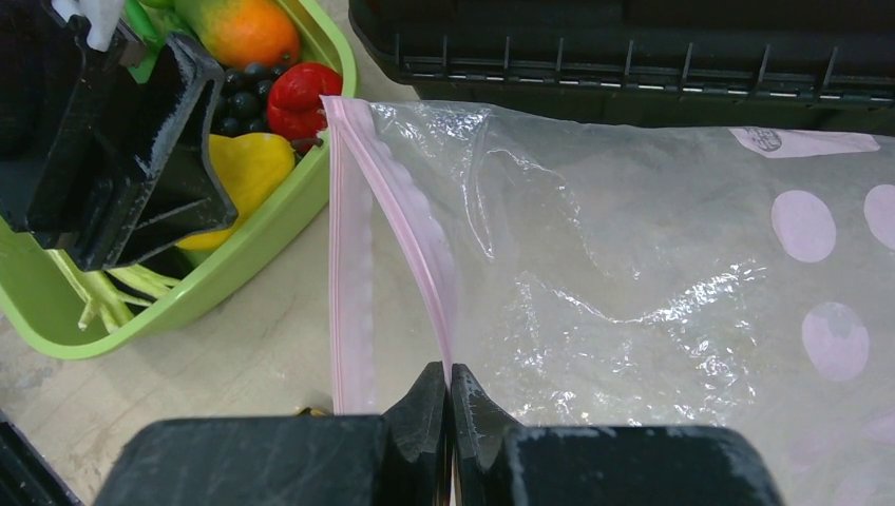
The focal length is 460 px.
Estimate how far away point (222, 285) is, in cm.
30.4
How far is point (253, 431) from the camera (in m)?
0.033
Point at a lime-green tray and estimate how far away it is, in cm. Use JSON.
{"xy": [41, 305], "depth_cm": 30.0}
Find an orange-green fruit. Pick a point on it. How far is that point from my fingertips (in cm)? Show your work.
Where the fingertips would meet: pixel (448, 371), depth ≈ 14.6 cm
Orange-green fruit: pixel (247, 32), depth ≈ 33.1 cm
Ahead = object depth - fingertip depth = 33.1 - 14.6 = 18.5 cm
Right of the fingertips ≈ -15.0 cm
Down from the fingertips ≈ -20.1 cm
Straight-line distance = √(ahead² + right² + down²) = √(18.5² + (-15.0)² + (-20.1)²) = 31.2 cm
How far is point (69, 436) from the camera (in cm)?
35.2
